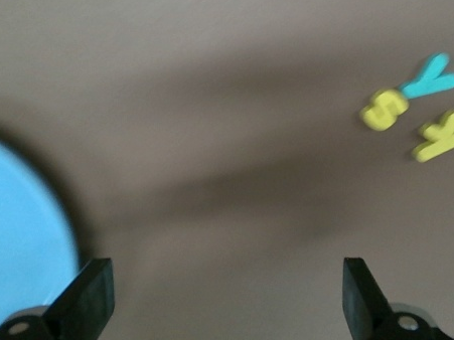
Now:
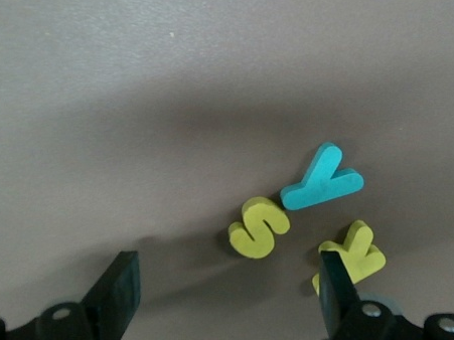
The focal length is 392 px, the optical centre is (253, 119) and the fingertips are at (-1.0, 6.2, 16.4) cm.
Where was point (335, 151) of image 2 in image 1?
[442, 59]
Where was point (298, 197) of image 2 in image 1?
[412, 90]
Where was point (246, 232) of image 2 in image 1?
[374, 112]
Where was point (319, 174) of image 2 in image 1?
[428, 74]
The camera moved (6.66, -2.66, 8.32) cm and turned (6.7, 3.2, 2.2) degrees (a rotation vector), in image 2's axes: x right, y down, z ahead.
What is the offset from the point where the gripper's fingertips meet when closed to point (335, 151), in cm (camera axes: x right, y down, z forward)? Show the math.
In image 1: (442, 59)
Lens distortion: small
Corrected for the turn = (442, 59) rotated by (-6.7, -3.2, -2.2) degrees = (412, 100)
Parallax in x = 412 - 335 = 77 px
Pixels from centre = 412 - 253 = 159 px
Depth = (focal length * move right - pixels from centre * move ahead) / parallax = (392 * 6.66 - 159 * 8.32) / 77 = (2610.72 - 1322.88) / 77 = 1287.84 / 77 = 16.7 cm
Right of the camera = (x - centre x) * depth / focal length = (335 - 253) * 16.7 / 392 = 3.5 cm
Down from the camera = (y - centre y) * depth / focal length = (151 - 119) * 16.7 / 392 = 1.4 cm
From the fingertips = (right, down, depth) - fingertips = (3.5, 1.4, 16.7) - (-1.0, 6.2, 16.4) = (4.5, -4.8, 0.3) cm
Between the fingers? no
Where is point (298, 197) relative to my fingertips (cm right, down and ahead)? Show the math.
In image 1: (412, 90)
Lens distortion: small
Corrected for the turn = (412, 90) rotated by (-6.7, -3.2, -2.2) degrees = (386, 130)
Parallax in x = 386 - 298 = 88 px
Pixels from centre = 386 - 253 = 133 px
Depth = (focal length * move right - pixels from centre * move ahead) / parallax = (392 * 6.66 - 133 * 8.32) / 88 = (2610.72 - 1106.56) / 88 = 1504.16 / 88 = 17.1 cm
Right of the camera = (x - centre x) * depth / focal length = (298 - 253) * 17.1 / 392 = 2.0 cm
Down from the camera = (y - centre y) * depth / focal length = (197 - 119) * 17.1 / 392 = 3.4 cm
From the fingertips = (right, down, depth) - fingertips = (2.0, 3.4, 17.1) - (-1.0, 6.2, 16.4) = (3.0, -2.8, 0.7) cm
Between the fingers? no
